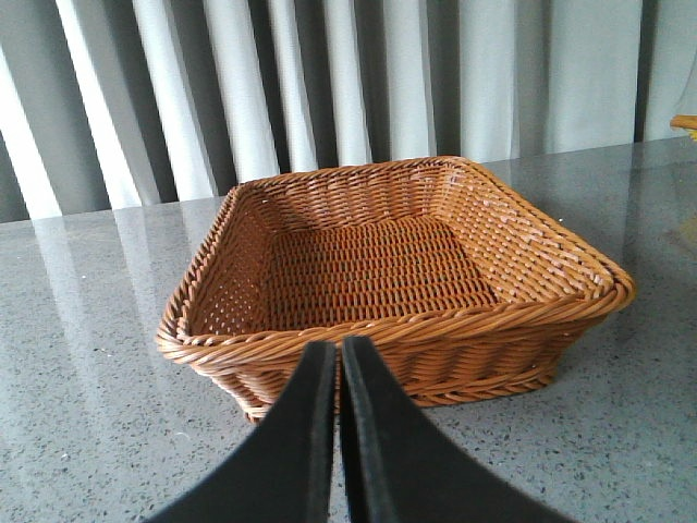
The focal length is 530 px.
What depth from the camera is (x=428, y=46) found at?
0.740 meters

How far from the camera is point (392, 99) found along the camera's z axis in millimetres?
768

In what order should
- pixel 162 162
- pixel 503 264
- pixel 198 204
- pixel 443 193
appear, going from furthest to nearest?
pixel 162 162
pixel 198 204
pixel 443 193
pixel 503 264

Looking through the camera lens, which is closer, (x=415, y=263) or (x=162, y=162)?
(x=415, y=263)

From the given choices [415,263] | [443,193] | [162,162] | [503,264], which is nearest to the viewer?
[503,264]

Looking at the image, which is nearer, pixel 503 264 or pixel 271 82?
pixel 503 264

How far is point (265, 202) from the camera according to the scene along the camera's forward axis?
0.551 metres

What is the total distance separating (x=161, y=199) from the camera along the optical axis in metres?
0.800

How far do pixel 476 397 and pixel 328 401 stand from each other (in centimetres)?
22.6

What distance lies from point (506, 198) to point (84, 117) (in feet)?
2.128

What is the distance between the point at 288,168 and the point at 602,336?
1.795 feet

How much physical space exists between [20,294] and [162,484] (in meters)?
0.338

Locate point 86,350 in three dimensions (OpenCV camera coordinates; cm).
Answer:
(-19.2, 8.3, 39.5)

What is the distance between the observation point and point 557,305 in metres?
0.247

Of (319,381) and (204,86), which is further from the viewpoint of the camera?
(204,86)

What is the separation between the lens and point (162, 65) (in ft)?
2.341

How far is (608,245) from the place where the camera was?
1.498ft

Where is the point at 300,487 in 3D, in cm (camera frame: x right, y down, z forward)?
(-0.6, 2.9, 6.3)

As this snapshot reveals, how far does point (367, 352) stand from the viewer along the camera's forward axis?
0.098 meters

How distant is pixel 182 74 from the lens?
723mm

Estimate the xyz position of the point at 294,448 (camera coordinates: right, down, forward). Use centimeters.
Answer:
(-0.7, 2.8, 7.1)

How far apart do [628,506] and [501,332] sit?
8.6cm

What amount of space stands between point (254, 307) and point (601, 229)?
32.2cm
